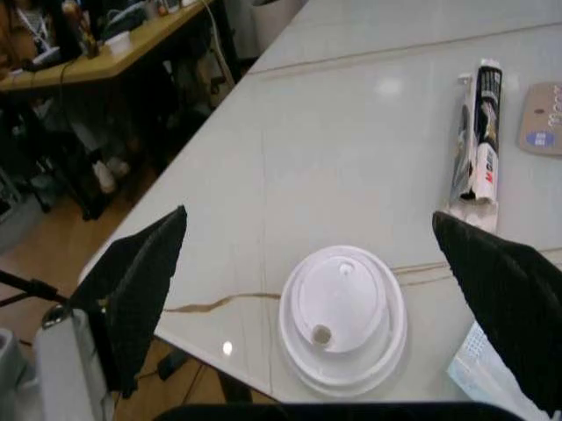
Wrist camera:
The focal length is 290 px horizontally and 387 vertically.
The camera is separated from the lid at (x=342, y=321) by 19 centimetres.
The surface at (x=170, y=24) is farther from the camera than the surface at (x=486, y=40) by 87 centimetres.
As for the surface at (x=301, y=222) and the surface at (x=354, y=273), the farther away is the surface at (x=301, y=222).
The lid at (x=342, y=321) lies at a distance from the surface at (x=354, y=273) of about 3 centimetres.
